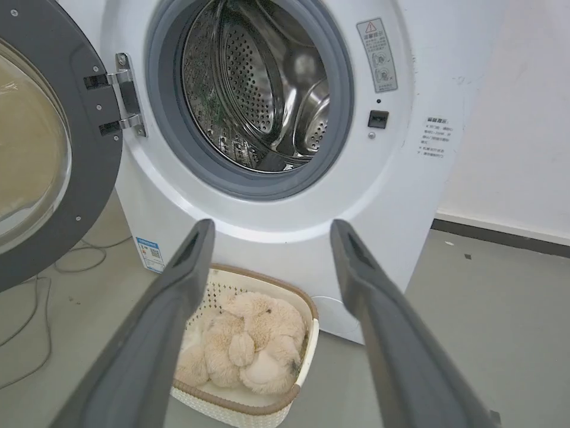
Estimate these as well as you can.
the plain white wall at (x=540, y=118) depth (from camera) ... 28.4 inches
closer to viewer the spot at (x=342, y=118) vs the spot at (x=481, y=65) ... the spot at (x=481, y=65)
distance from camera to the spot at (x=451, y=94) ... 12.7 inches
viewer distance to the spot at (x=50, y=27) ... 13.9 inches
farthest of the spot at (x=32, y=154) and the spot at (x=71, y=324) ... the spot at (x=71, y=324)
